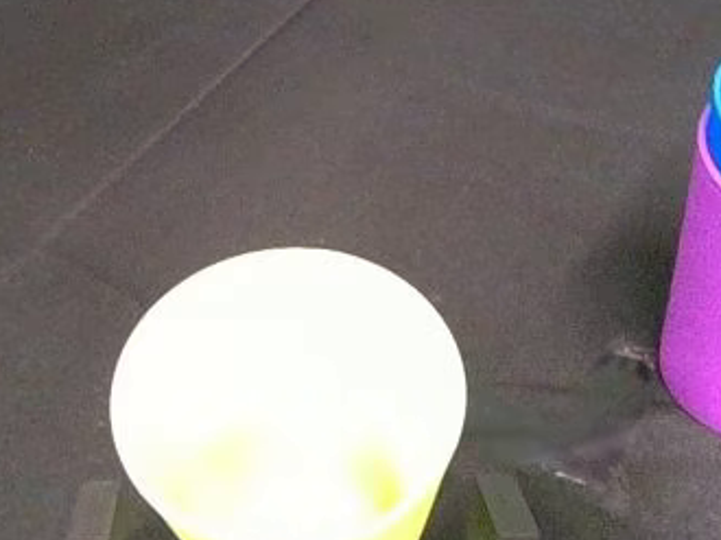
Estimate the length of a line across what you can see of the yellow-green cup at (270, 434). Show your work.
Actual span ≈ 6.0 cm
Endpoints: (116, 374), (433, 498)
Apparent span = √((433 − 116)² + (498 − 374)²) = 340 px
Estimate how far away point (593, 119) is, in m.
0.314
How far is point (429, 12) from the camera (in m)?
0.373
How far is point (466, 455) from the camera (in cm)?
22.8
